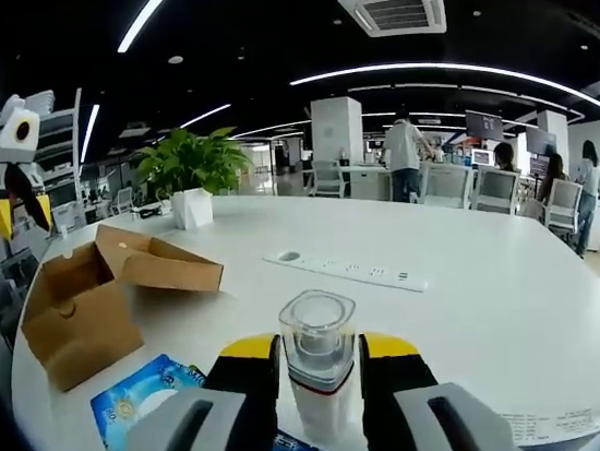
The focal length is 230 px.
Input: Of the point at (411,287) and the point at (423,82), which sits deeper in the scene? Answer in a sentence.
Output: Between the point at (423,82) and the point at (411,287), the one that lies farther from the camera is the point at (423,82).
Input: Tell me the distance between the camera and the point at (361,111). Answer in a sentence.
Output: The camera depth at the point at (361,111) is 548.6cm.
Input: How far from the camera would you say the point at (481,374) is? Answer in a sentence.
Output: The camera depth at the point at (481,374) is 12.8cm.
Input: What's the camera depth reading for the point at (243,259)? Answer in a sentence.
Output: The depth of the point at (243,259) is 44.6cm.
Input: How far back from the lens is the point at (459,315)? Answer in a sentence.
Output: The camera depth at the point at (459,315) is 21.7cm.
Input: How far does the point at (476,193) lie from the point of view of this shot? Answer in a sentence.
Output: The point at (476,193) sits 167.6cm from the camera.
